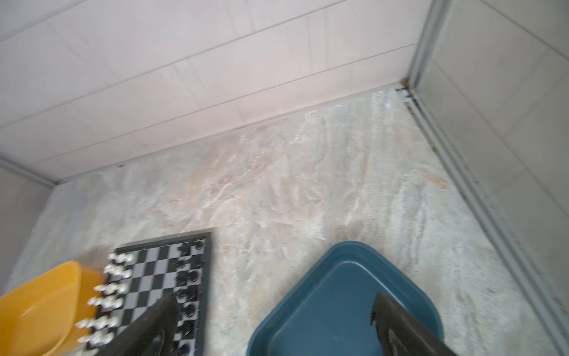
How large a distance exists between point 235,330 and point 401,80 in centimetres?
68.0

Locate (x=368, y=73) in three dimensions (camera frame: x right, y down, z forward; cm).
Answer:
(24.5, -28.7, 51.6)

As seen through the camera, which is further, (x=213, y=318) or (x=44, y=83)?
(x=44, y=83)

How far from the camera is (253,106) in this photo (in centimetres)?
56.5

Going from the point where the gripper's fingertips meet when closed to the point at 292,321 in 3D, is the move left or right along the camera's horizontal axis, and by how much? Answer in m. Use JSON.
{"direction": "right", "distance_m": 0.033}

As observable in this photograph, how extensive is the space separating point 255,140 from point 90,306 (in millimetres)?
495

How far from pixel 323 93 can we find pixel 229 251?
0.455 meters

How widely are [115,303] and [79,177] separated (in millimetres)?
506

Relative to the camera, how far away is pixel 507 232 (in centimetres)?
34.4

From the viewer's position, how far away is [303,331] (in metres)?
0.326

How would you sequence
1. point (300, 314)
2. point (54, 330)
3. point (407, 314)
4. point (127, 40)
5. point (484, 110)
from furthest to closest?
1. point (54, 330)
2. point (127, 40)
3. point (484, 110)
4. point (300, 314)
5. point (407, 314)

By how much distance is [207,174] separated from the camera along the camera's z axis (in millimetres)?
538

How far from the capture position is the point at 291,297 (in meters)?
0.305

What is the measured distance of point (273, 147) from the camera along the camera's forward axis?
1.718ft

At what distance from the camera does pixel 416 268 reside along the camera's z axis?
33.0 cm

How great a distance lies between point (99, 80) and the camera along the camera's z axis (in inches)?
18.36

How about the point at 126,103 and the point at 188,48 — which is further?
the point at 126,103

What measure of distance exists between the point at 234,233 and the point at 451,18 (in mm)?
594

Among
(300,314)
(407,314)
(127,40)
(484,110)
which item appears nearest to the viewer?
(407,314)

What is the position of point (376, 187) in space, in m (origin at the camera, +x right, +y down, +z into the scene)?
(0.210, -0.009, 0.408)

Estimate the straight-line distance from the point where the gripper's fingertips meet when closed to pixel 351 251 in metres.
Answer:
0.280

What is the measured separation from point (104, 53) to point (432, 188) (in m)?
0.717

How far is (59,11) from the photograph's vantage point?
0.363 m

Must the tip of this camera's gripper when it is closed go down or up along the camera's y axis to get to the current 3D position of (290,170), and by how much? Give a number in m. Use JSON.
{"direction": "up", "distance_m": 0.099}

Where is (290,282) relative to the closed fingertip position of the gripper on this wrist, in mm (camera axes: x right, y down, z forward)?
(31, 105, 273)

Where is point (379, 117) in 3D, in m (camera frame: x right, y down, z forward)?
(0.256, -0.168, 0.483)

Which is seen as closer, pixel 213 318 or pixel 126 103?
pixel 213 318
